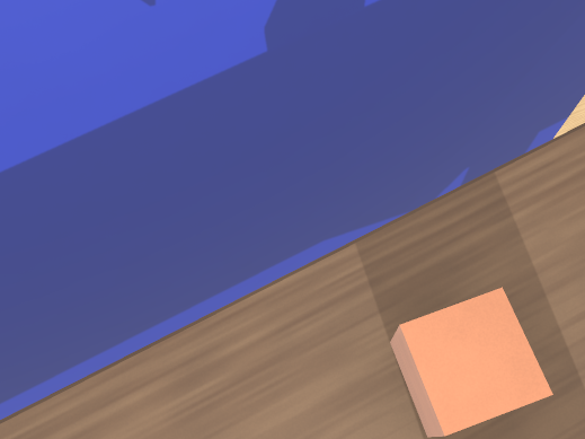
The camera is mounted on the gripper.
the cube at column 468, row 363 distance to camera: 193mm
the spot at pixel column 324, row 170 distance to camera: 615mm
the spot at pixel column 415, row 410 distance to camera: 225mm
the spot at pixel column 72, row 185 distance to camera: 431mm
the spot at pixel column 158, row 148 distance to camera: 440mm
